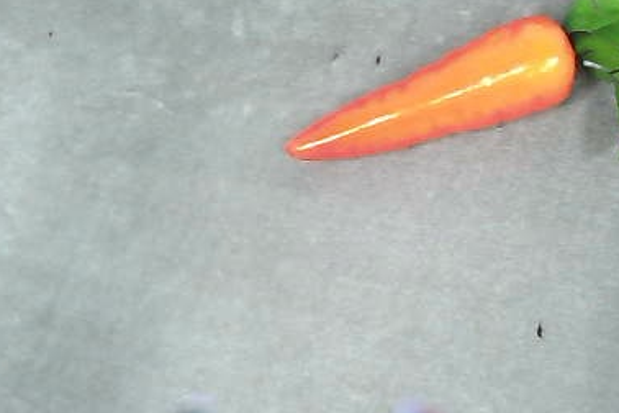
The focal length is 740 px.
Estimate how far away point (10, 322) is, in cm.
41.2
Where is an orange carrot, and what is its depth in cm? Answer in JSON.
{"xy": [513, 72], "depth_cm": 32.6}
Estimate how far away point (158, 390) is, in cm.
37.4
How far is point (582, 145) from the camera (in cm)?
34.4
